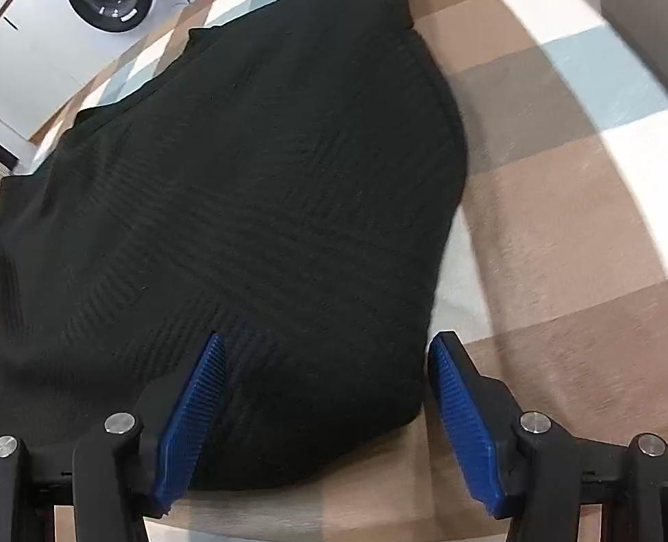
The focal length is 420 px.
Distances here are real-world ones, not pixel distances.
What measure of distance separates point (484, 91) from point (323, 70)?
0.097 metres

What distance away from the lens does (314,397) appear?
0.146 meters

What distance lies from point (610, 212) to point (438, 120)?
9.3 centimetres

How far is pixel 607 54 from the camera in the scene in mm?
164

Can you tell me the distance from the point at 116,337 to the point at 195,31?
35.8 centimetres

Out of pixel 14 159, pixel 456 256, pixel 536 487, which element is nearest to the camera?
pixel 536 487

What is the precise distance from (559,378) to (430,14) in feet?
0.805

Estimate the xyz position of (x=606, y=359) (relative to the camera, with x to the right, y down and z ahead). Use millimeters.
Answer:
(94, 33, 121)

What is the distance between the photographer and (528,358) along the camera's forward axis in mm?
136

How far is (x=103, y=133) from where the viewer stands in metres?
0.375

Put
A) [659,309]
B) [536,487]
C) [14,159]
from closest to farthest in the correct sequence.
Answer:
[536,487], [659,309], [14,159]

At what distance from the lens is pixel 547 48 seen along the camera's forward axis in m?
0.185

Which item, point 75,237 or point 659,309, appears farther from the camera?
point 75,237

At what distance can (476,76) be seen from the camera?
7.94 inches

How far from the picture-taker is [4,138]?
279.1 cm

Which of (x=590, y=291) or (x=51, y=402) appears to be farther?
(x=51, y=402)

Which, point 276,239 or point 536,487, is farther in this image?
point 276,239

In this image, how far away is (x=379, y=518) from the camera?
12.7 cm

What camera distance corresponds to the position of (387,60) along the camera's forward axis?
0.699ft

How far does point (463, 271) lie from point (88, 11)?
9.003ft

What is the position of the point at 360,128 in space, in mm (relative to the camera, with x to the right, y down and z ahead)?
(14, -70, 198)

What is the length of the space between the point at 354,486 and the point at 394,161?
0.456 ft

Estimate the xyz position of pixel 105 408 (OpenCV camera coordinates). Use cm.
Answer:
(-12.3, 7.7, 19.5)
